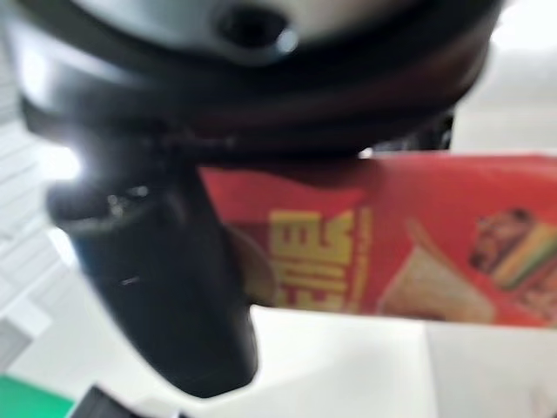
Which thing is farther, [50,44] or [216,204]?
[216,204]

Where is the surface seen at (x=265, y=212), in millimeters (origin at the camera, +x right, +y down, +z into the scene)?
(-3, -1, 71)

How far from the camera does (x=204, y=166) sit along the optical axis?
74mm

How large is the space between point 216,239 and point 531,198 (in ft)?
0.303

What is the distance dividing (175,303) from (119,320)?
15 millimetres

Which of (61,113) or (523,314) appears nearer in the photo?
(61,113)

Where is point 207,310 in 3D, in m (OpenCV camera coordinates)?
(-0.017, 0.022, 0.063)

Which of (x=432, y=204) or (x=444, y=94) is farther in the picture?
(x=432, y=204)

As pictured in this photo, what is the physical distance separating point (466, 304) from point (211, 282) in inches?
2.88

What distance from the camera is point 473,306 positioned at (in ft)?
0.251

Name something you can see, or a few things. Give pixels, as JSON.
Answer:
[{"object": "red can", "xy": [418, 252]}]

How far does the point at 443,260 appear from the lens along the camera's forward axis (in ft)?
0.257

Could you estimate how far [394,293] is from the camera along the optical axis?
7.9 cm

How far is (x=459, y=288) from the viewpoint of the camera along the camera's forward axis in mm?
77

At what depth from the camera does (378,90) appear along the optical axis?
0.163ft

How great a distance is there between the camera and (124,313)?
0.061 m

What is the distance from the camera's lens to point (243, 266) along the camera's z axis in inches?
3.00
